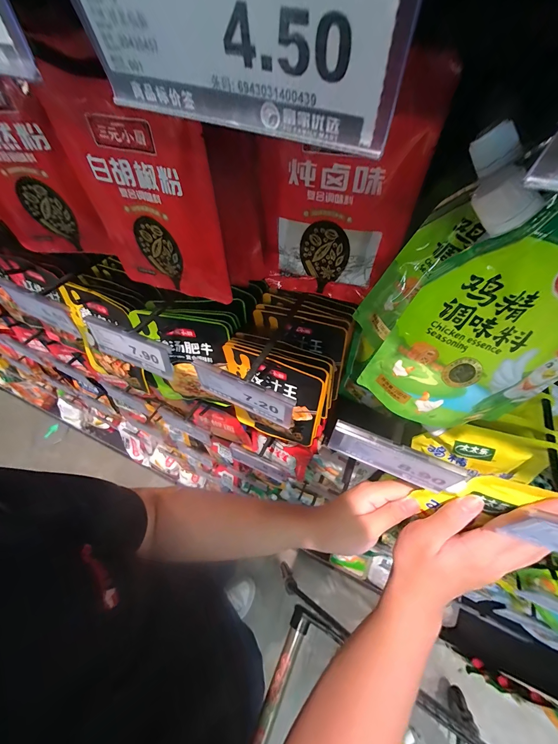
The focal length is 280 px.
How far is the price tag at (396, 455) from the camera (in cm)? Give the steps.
Edges: (331, 435), (464, 487)
Real size ~ 11.9 cm
Apparent size = sqrt((464 - 331)**2 + (487 - 435)**2) = 143 px
Depth = focal length * real size / apparent size = 280 * 11.9 / 143 = 23.3 cm
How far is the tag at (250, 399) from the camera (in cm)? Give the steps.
Edges: (194, 369), (292, 413)
Real size ~ 10.1 cm
Apparent size = sqrt((292 - 194)**2 + (413 - 369)**2) = 107 px
Depth = focal length * real size / apparent size = 280 * 10.1 / 107 = 26.4 cm
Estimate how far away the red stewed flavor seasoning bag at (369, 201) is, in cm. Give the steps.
Edges: (418, 47), (332, 298)
Real size ~ 20.8 cm
Apparent size = sqrt((418 - 332)**2 + (298 - 47)**2) = 265 px
Depth = focal length * real size / apparent size = 280 * 20.8 / 265 = 22.0 cm
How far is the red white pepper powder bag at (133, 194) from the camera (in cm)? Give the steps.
Edges: (75, 58), (188, 295)
Real size ~ 21.0 cm
Apparent size = sqrt((188 - 75)**2 + (295 - 58)**2) = 263 px
Depth = focal length * real size / apparent size = 280 * 21.0 / 263 = 22.4 cm
